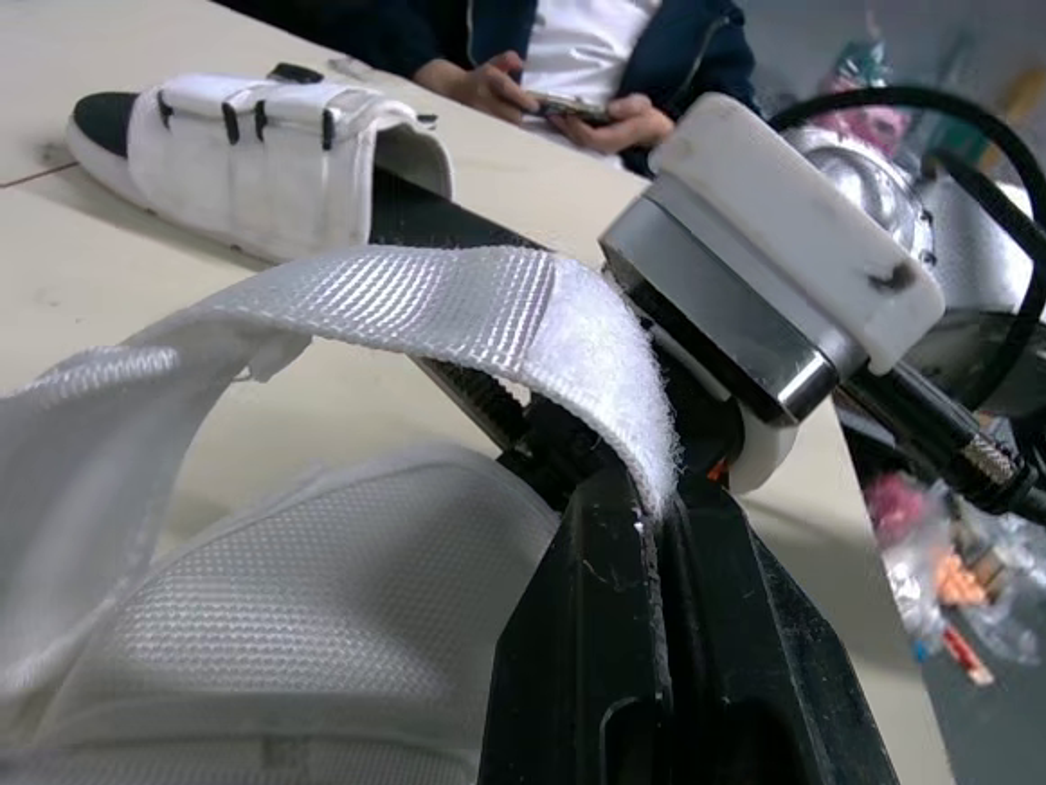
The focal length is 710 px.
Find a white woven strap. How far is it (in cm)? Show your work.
Pixel: (258, 162)
Edges: (128, 160), (450, 181)
Span in pixels = sqrt((450 - 128)**2 + (181 - 160)**2) = 323 px
Real span ~ 14.1 cm
Distance from the camera = focal length * real span / span in pixels = 710 * 14.1 / 323 = 31.0 cm
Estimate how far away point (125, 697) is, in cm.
9.6
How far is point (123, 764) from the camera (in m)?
0.095
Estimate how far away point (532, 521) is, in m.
0.110
